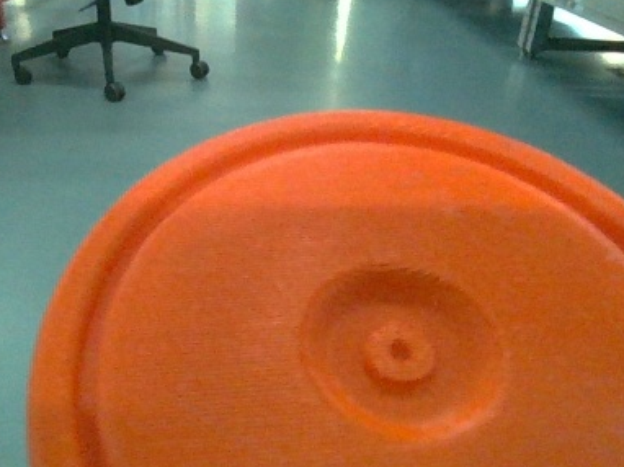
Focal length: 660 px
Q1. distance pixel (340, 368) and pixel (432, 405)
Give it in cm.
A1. approximately 1 centimetre

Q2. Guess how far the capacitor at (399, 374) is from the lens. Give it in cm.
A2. approximately 7 centimetres

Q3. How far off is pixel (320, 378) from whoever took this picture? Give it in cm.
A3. approximately 7 centimetres

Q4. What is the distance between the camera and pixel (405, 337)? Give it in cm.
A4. approximately 7 centimetres

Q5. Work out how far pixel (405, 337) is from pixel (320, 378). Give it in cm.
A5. approximately 1 centimetre

